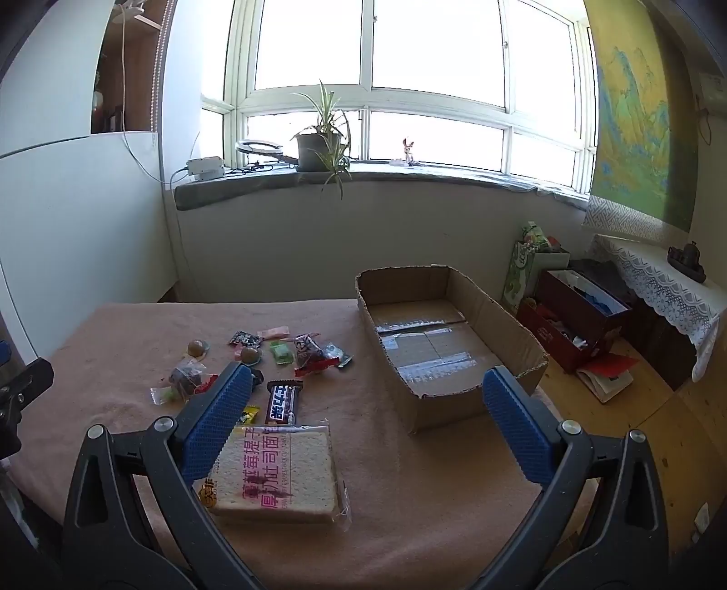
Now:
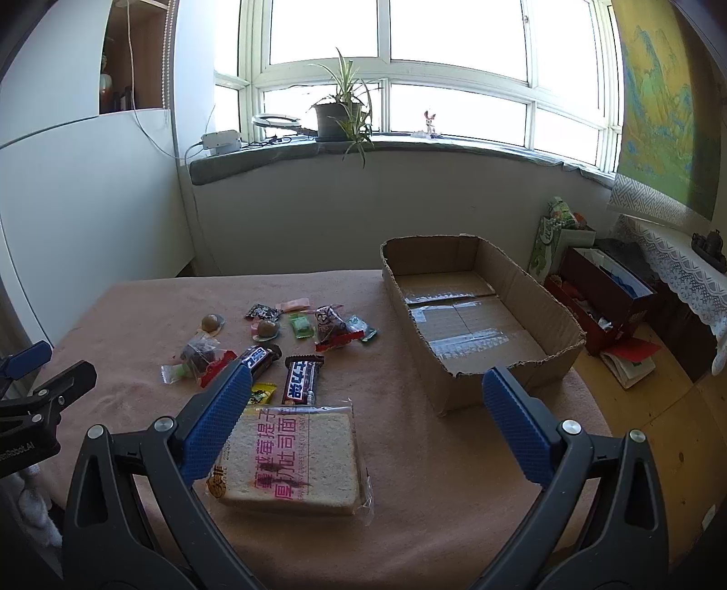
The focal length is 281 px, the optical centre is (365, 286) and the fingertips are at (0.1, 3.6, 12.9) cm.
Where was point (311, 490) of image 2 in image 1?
[293, 500]
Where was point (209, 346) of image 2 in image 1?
[196, 371]
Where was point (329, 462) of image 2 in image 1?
[309, 475]
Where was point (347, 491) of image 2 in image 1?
[326, 500]
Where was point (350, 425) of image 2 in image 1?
[327, 443]
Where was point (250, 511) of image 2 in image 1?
[238, 520]
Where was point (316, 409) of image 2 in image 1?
[296, 428]
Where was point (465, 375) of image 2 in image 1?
[429, 397]
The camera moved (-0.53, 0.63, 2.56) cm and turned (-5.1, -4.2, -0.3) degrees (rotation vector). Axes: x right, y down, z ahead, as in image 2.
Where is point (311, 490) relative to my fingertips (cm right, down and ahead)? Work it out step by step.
In image 1: (293, 500)
Lens distortion: too large to triangulate
Depth ~ 14.7 cm
Right of the camera ~ -3.6 cm
Down from the camera ~ 13.5 cm
Offset = (right, down, depth) - fingertips = (-3.6, 13.5, 14.7) - (0.1, 3.6, 12.9) = (-3.7, 9.9, 1.8) cm
Would the fingertips close on that exact spot? no
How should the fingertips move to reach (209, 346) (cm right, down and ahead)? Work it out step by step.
In image 1: (196, 371)
Lens distortion: too large to triangulate
Depth ~ 26.6 cm
Right of the camera ~ -16.9 cm
Down from the camera ~ 6.6 cm
Offset = (right, down, depth) - fingertips = (-16.9, 6.6, 26.6) - (0.1, 3.6, 12.9) = (-17.0, 3.0, 13.7) cm
Would the fingertips close on that exact spot? no
